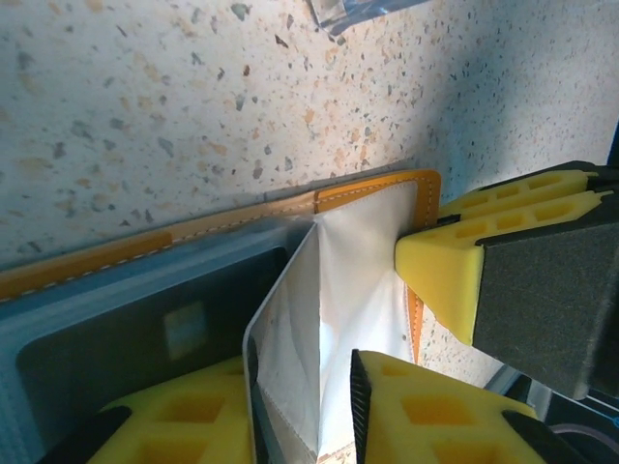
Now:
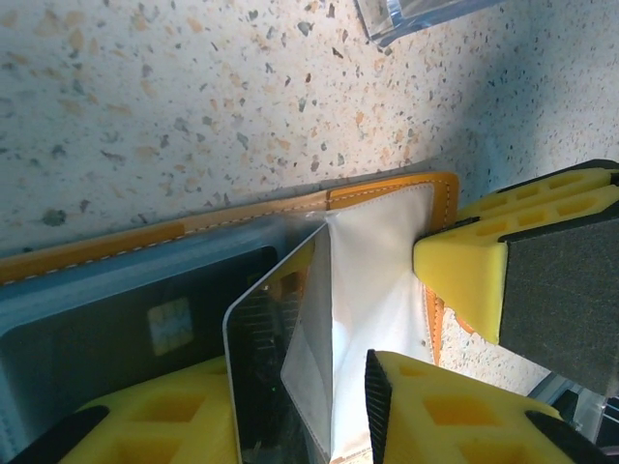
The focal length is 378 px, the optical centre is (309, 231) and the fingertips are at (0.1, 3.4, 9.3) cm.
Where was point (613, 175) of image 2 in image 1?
[590, 178]
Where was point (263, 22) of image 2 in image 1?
[186, 3]
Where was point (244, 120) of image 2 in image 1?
[166, 122]
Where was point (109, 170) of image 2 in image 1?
out of view
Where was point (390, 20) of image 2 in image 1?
[342, 5]
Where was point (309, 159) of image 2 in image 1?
[251, 165]
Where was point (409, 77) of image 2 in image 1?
[365, 70]
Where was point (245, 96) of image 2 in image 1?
[166, 93]
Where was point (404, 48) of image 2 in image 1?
[359, 37]
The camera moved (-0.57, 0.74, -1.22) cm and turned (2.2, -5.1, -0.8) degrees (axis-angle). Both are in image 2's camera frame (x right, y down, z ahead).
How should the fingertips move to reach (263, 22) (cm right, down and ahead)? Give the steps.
In image 1: (186, 3)
Lens distortion: small
Corrected for the turn = (186, 3) rotated by (-2.2, 5.1, 0.8) degrees = (227, 26)
Disparity in x = 227 - 263 = -36 px
Pixels from centre = 227 - 309 = -82 px
Depth = (focal length * move right - pixels from centre * move ahead) / disparity = (378 * (-0.57) - (-82) * (-1.22)) / (-36) = (-215.46 - 100.04) / (-36) = -315.5 / (-36) = 8.8 cm
Right of the camera = (x - centre x) * depth / focal length = (263 - 309) * 8.8 / 378 = -1.1 cm
Down from the camera = (y - centre y) * depth / focal length = (22 - 231) * 8.8 / 378 = -4.9 cm
Offset = (right, down, depth) - fingertips = (-1.1, -4.9, 8.8) - (0.1, 3.4, 9.3) = (-1.2, -8.3, -0.5) cm
Would the fingertips close on that exact spot? no
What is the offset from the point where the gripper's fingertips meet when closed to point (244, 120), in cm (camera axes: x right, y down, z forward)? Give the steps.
In image 1: (166, 122)
Lens distortion: small
Corrected for the turn = (166, 122) rotated by (-2.2, 5.1, 0.8) degrees = (206, 139)
Disparity in x = 206 - 244 = -38 px
Pixels from centre = 206 - 309 = -103 px
Depth = (focal length * move right - pixels from centre * move ahead) / disparity = (378 * (-0.57) - (-103) * (-1.22)) / (-38) = (-215.46 - 125.66) / (-38) = -341.12 / (-38) = 9.0 cm
Right of the camera = (x - centre x) * depth / focal length = (244 - 309) * 9.0 / 378 = -1.5 cm
Down from the camera = (y - centre y) * depth / focal length = (120 - 231) * 9.0 / 378 = -2.6 cm
Offset = (right, down, depth) - fingertips = (-1.5, -2.6, 9.0) - (0.1, 3.4, 9.3) = (-1.6, -6.0, -0.3) cm
Would the fingertips close on that exact spot? no
